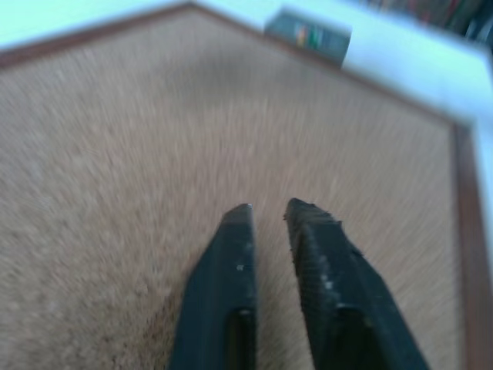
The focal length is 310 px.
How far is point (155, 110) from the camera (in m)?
0.177
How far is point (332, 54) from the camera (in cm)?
33.4
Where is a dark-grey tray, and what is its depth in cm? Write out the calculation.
Location: (308, 35)
Edges: (274, 17), (347, 49)
Apparent span = √((347 − 274)² + (49 − 17)²) = 80 px
Actual span ≈ 9.4 cm
Distance = focal length × actual span ÷ apparent span = 310 × 9.4 ÷ 80 = 36.4 cm
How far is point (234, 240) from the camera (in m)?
0.076
